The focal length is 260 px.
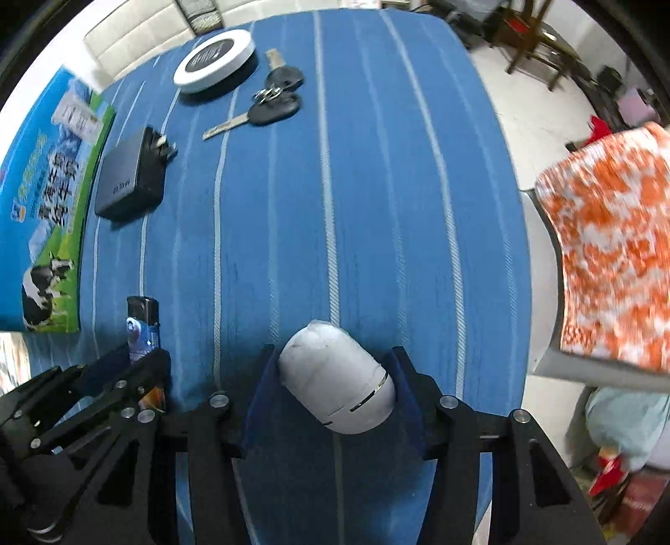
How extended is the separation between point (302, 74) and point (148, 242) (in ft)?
0.544

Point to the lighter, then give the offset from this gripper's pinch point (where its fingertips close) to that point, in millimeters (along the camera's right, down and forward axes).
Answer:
(142, 327), offset (-127, -8, 6)

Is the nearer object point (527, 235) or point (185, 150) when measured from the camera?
point (527, 235)

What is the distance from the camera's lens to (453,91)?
13.5cm

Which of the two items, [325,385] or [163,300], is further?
[163,300]

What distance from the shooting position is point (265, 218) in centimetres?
13.9

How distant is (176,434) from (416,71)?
0.815ft

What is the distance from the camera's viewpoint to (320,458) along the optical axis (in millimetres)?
126

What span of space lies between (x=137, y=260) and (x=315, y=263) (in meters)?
0.131

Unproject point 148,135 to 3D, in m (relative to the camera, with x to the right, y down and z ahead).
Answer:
(-0.133, -0.109, 0.128)

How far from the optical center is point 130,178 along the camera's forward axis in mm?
123

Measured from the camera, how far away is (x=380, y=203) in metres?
0.134

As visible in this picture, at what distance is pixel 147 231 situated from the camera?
147 millimetres

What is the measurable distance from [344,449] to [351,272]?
3.93 inches

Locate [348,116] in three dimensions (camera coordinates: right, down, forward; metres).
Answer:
(0.010, -0.108, 0.140)

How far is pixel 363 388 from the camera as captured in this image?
0.091 m

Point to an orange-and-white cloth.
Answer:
(616, 251)

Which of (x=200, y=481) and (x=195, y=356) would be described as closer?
(x=200, y=481)

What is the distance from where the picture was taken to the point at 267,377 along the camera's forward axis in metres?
0.091
